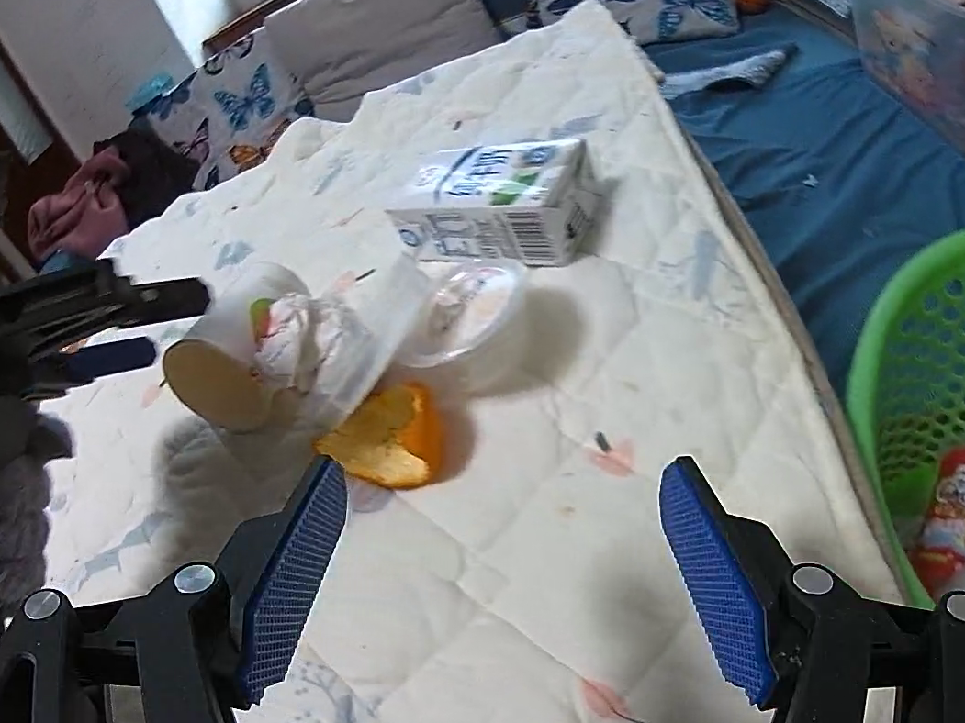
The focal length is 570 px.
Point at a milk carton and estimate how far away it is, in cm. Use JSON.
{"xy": [498, 205], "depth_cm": 28.2}
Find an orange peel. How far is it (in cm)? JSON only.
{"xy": [392, 439], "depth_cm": 23.3}
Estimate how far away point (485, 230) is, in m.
0.301
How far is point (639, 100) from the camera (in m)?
0.389
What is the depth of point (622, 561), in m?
0.182
